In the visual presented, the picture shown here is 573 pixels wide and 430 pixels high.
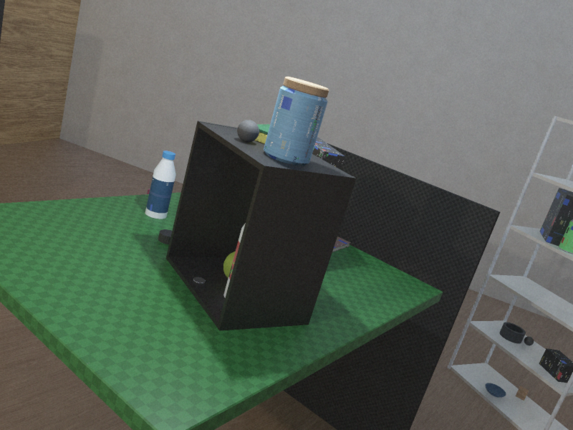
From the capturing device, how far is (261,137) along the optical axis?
1.010 meters

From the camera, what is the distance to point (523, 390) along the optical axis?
2.405 meters

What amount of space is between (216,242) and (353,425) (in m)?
1.002

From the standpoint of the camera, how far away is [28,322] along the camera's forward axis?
83.0 cm

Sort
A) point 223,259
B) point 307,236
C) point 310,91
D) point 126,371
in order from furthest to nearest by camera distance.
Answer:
point 223,259, point 307,236, point 310,91, point 126,371

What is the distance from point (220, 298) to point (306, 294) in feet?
0.534

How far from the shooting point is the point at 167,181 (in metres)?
1.311

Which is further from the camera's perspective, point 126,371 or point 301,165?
point 301,165

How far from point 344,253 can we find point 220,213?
459 mm

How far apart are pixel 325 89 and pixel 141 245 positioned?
1.773 ft

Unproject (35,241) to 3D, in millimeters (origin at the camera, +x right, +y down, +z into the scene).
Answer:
(-486, 51, 1048)

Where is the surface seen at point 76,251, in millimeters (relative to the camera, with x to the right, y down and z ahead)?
(-409, 71, 1056)

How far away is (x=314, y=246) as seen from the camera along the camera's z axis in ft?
3.155

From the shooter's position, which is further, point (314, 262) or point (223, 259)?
point (223, 259)

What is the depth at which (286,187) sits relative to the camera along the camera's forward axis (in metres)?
0.879

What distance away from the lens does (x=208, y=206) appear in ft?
3.699

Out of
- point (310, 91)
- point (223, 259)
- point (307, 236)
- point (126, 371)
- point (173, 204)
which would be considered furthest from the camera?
point (173, 204)

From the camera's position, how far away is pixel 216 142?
1.079 m

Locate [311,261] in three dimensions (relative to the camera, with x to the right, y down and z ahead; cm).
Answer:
(4.6, 8.3, 97.3)

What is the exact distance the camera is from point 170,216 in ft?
4.526

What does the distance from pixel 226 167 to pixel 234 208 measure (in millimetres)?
99

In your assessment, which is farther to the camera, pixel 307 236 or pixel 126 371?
pixel 307 236

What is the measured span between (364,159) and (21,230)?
103.7 centimetres
